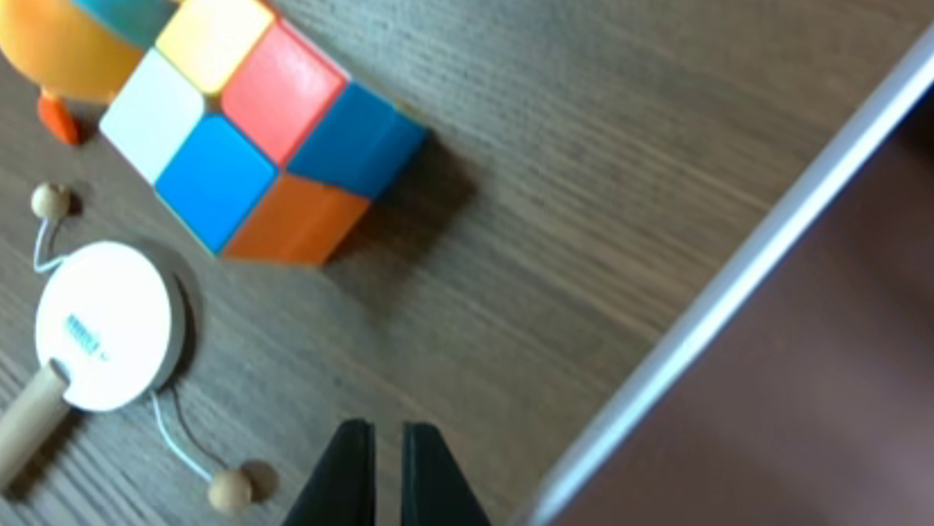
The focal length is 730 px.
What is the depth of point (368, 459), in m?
0.081
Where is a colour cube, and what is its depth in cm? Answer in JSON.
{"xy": [267, 145], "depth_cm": 15.7}
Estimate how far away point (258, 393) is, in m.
0.208
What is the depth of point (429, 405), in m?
0.189
